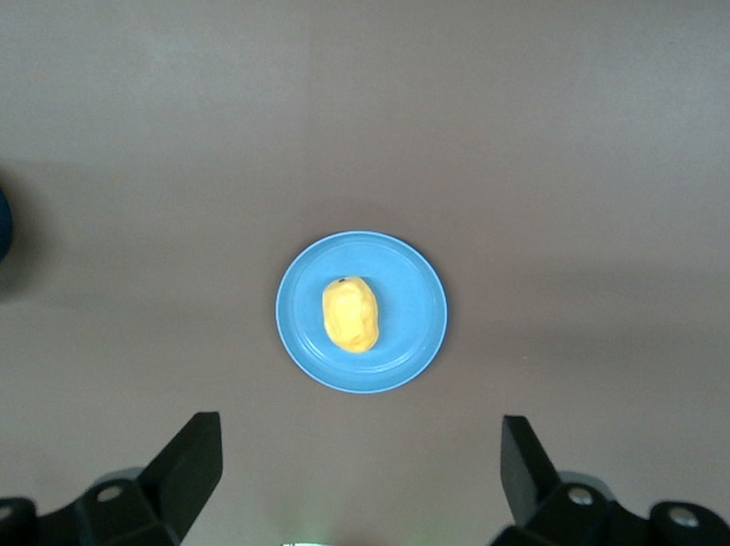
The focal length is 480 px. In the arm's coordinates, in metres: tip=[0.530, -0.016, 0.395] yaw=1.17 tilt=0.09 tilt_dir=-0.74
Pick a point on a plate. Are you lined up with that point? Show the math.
Plate: pixel (403, 280)
Where the gripper would land: (393, 239)
Error right in the picture ≈ 0.010 m
Error up in the picture ≈ -0.051 m
Picture right, in the arm's axes = (cos(yaw), sin(yaw)) = (cos(1.17), sin(1.17)) = (0.390, 0.921)
Picture up, in the arm's axes = (-sin(yaw), cos(yaw)) = (-0.921, 0.390)
Move = error right * picture right + error up * picture up = 0.010 * (0.390, 0.921) + (-0.051) * (-0.921, 0.390) = (0.051, -0.011) m
New position = tip + move = (0.530, -0.016) + (0.051, -0.011) = (0.581, -0.027) m
Distance to move = sqrt(0.051^2 + (-0.011)^2) = 0.052 m
Lined up (within 0.02 m)? 0.052 >= 0.02, so no
